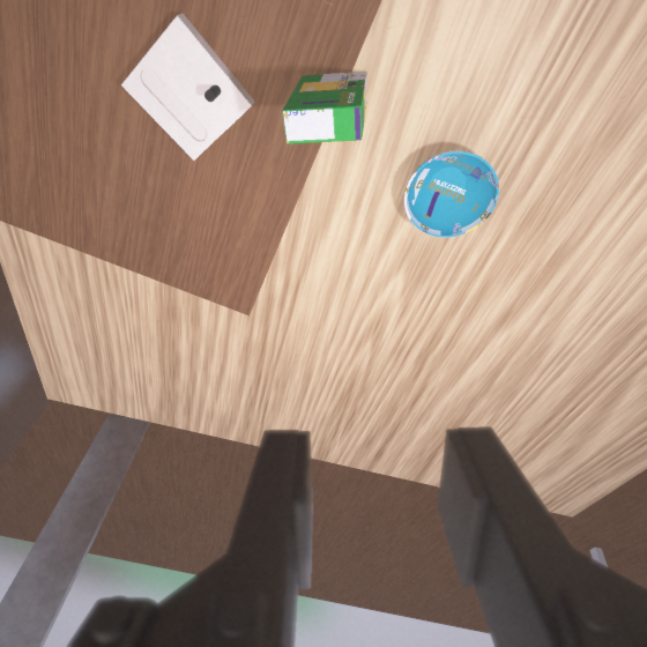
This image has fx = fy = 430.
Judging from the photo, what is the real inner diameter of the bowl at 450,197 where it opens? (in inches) ~3.2 in
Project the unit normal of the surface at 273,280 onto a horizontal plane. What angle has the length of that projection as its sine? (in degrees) ~0 deg
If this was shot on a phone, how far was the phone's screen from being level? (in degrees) ~43 deg
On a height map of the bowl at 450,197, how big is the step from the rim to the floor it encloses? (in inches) ~1.1 in
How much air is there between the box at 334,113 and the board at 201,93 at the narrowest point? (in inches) ~1.8 in
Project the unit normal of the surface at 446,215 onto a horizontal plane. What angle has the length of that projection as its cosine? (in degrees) ~48 deg
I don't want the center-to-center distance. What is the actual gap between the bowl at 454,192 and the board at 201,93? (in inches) ~6.2 in
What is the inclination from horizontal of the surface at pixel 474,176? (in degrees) ~38 deg
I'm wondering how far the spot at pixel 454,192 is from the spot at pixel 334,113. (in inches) ~7.1 in
